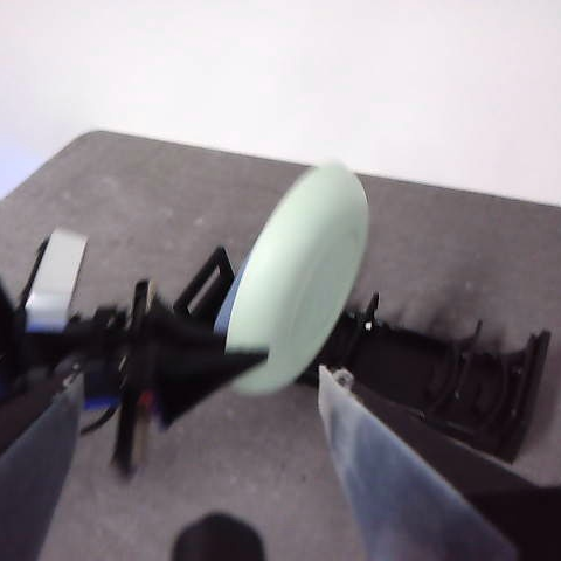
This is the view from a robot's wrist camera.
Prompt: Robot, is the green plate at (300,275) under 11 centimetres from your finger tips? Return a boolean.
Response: False

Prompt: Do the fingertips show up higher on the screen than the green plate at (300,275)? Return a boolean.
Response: False

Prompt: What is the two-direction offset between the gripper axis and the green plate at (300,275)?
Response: Right by 6.5 centimetres / down by 6.2 centimetres

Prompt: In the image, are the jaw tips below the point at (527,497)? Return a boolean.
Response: False

